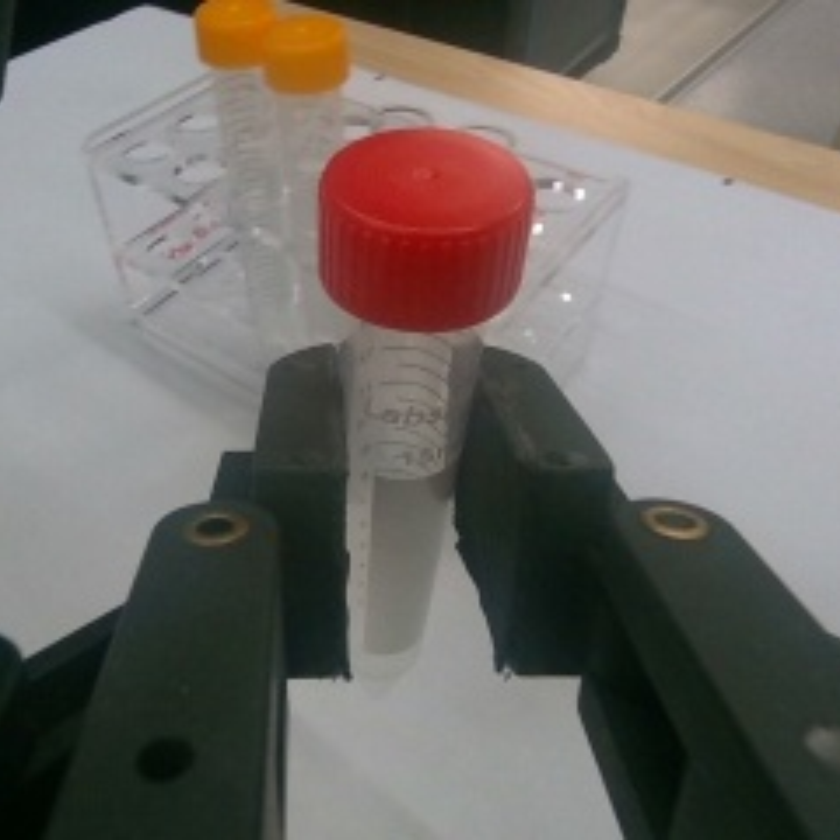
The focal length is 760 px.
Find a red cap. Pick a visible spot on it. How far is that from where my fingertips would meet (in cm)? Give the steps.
Where the fingertips would meet: pixel (405, 464), depth ≈ 11.2 cm
Red cap: pixel (425, 187), depth ≈ 7.2 cm
Ahead = object depth − fingertip depth = 7.2 − 11.2 = -4.0 cm
Right of the fingertips ≈ -0.1 cm
Down from the fingertips ≈ -2.9 cm
Total distance = √(ahead² + right² + down²) = √((-4.0)² + (-0.1)² + (-2.9)²) = 4.9 cm
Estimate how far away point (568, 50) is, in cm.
167.9
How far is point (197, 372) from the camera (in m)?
0.277
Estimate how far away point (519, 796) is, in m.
0.177
